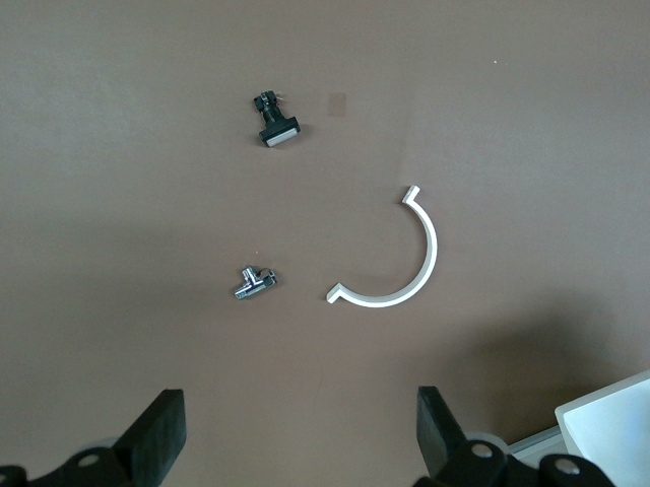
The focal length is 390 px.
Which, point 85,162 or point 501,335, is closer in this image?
point 85,162

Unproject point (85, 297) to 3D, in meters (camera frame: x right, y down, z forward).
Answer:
(-0.338, 0.070, 0.545)

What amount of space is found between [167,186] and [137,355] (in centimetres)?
24.7

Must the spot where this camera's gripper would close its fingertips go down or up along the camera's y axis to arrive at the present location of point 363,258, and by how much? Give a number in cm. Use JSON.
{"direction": "up", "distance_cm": 4.8}

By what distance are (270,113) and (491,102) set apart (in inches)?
11.57

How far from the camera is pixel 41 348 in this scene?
1.817 feet

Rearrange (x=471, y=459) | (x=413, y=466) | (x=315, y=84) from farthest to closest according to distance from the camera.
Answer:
(x=413, y=466)
(x=315, y=84)
(x=471, y=459)

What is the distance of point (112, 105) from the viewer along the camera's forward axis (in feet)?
1.67

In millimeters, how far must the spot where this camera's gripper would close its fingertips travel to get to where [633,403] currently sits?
358

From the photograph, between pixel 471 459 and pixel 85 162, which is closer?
pixel 471 459

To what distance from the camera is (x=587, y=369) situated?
590mm

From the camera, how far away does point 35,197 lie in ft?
1.71

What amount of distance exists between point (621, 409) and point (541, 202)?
11.28 inches

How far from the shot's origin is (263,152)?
524 millimetres

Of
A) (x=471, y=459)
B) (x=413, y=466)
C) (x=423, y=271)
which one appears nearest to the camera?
(x=471, y=459)

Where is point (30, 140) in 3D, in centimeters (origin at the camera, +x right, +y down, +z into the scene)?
(-38.9, -14.1, 51.1)

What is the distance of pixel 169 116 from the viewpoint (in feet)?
1.68

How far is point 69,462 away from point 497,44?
60.0 cm

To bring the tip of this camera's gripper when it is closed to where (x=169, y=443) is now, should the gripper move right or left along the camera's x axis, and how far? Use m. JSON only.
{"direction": "left", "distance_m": 0.045}

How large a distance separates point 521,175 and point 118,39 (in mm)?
561

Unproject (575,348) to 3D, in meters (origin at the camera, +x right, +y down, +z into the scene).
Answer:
(0.370, 0.151, 0.584)

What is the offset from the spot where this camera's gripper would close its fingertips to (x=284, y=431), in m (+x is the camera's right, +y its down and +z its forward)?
(-0.055, 0.214, 0.423)

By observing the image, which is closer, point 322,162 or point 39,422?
point 322,162

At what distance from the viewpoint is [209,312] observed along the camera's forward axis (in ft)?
1.82

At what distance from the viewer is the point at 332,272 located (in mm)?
552

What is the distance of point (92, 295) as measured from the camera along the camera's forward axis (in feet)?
1.79

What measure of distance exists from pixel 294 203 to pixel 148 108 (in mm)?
225
